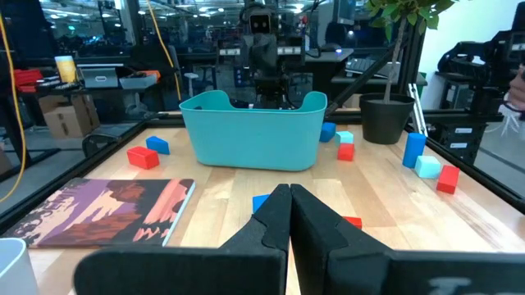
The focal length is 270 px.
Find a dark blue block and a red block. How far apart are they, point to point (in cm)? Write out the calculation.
Dark blue block: at (416, 140), depth ≈ 49.8 cm
Red block: at (143, 156), depth ≈ 53.0 cm
Gap across the image ≈ 53.2 cm
Depth gap = 53.0 - 49.8 = 3.2 cm
Total distance = √(gap across the image² + depth gap²) = √(53.2² + 3.2²) = 53.3 cm
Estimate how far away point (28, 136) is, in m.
3.341
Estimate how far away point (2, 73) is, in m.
1.851
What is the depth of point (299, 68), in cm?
57.1
